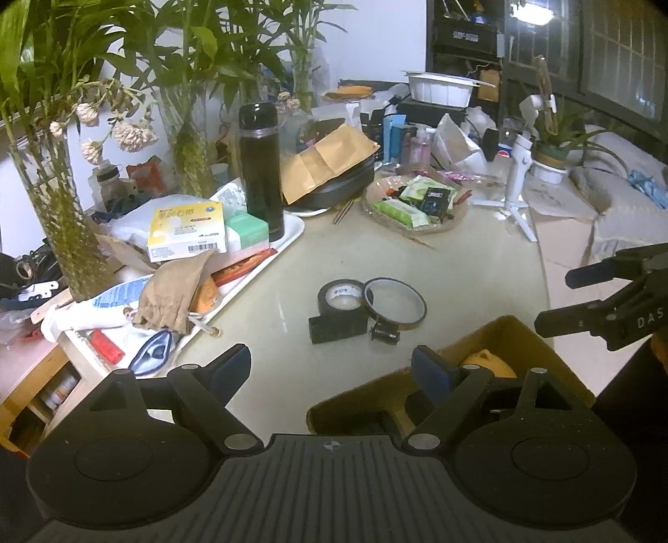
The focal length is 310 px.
Operator: how far apart the black tape roll at [340, 298] and the white tripod at [514, 184]
Tell me briefly.
Robot: They're about 490 mm apart.
Operator: how far apart the brown cardboard box at [514, 331] and the small black cylinder at [385, 335]
Tell me briefly.
Robot: Around 150 mm.
Operator: the white tripod at [514, 184] or the black block at [336, 328] nearer to camera
Tell me briefly.
Robot: Looks like the black block.
Operator: distance the tall black flask at [260, 167] and the white tray at [293, 234]
Tell me briefly.
Robot: My estimate is 132 mm.
Operator: What's the spatial distance between the black block at [336, 328] and the spot at pixel [261, 246]? Tell me briefly.
Robot: Roughly 209 mm in a straight line.
Operator: Does the camera see the small black cylinder at [385, 335] from a shorter distance than the black tape roll at [340, 298]?
Robot: yes
Operator: whats closer to the camera the tall black flask at [260, 167] or the brown cardboard box at [514, 331]
Tell me briefly.
Robot: The brown cardboard box, it seems.
